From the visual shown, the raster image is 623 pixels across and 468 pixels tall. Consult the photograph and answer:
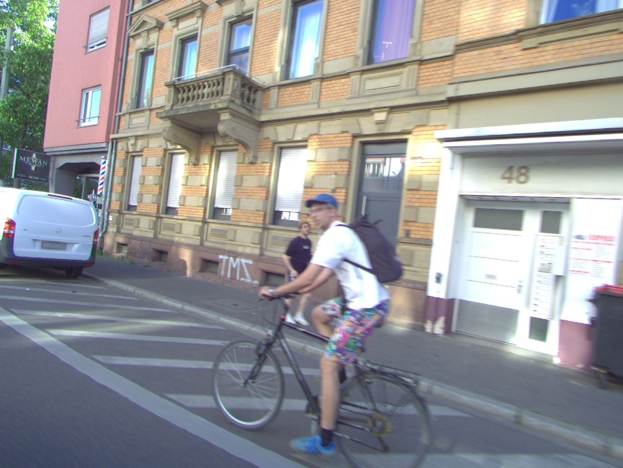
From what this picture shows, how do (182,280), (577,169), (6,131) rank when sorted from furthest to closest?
(6,131) → (182,280) → (577,169)

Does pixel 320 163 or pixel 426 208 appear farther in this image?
pixel 320 163

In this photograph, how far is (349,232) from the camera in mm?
2677

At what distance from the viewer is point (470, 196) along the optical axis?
22.7 ft

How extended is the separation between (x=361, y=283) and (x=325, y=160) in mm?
6657

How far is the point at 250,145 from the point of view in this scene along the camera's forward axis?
1015cm

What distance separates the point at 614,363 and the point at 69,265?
10209 millimetres

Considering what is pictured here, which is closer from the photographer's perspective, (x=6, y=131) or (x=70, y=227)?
(x=70, y=227)

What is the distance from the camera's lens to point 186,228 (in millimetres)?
11869

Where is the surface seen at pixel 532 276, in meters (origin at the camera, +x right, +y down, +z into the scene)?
(3.93, 0.72, 6.69)

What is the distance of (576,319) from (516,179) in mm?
2347

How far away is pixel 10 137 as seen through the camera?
2185cm

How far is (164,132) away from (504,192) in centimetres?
900

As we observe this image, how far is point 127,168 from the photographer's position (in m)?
14.6

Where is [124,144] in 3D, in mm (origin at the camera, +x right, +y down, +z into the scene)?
(-6887, -3156, 14467)

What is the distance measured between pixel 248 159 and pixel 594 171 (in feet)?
24.9

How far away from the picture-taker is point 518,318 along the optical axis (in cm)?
676

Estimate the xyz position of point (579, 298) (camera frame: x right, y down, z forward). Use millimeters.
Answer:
(4153, 959, 5815)

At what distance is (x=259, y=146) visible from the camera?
33.9 feet

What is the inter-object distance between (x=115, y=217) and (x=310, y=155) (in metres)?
9.07

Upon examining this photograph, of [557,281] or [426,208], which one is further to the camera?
[426,208]

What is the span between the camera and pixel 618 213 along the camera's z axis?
5.66m

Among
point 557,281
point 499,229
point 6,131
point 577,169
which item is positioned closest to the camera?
point 577,169
